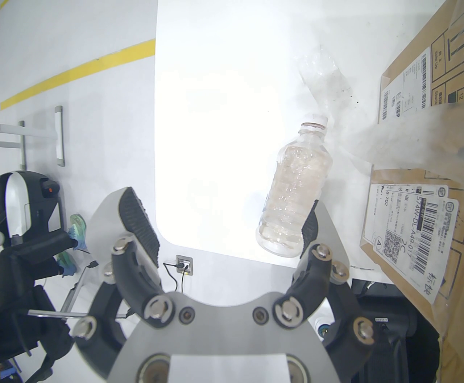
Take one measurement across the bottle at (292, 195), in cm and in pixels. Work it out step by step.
Real span ≈ 17.8 cm
Edges: (272, 253), (320, 115)
Span in pixels = √((320 − 272)² + (253 − 115)²) = 146 px
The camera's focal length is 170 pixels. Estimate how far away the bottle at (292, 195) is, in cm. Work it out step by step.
Distance from the camera = focal length × real span ÷ span in pixels = 170 × 17.8 ÷ 146 = 20.7 cm
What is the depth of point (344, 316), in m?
0.069
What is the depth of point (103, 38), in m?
1.093
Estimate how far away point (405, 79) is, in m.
0.149
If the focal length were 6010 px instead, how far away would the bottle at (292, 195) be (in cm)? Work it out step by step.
Distance from the camera = focal length × real span ÷ span in pixels = 6010 × 17.8 ÷ 146 = 732.7 cm
